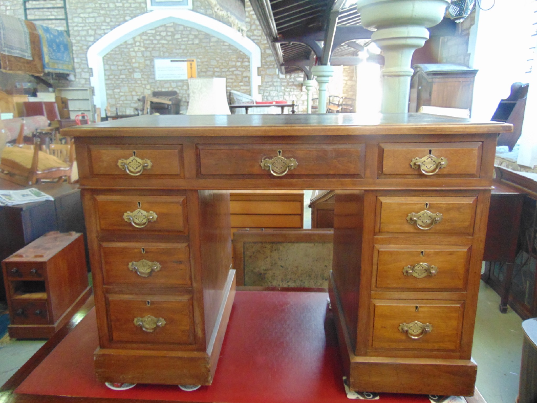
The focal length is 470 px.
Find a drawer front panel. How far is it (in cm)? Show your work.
Location: (297, 152)
Opposite edges: (199, 160), (363, 160)
Apparent span = 363 − 199 = 164 px
Physical span ≈ 44.0 cm
Depth = focal length × physical span / apparent span = 470 × 44.0 / 164 = 126.1 cm
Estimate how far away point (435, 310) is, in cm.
129.6
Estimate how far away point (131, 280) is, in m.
1.33
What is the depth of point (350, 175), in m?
1.25
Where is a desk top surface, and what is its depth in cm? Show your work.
Location: (280, 125)
Opposite edges: (61, 131), (509, 125)
Apparent span = √((509 − 61)² + (131 − 125)²) = 448 px
Physical span ≈ 119.0 cm
Depth = focal length × physical span / apparent span = 470 × 119.0 / 448 = 124.8 cm
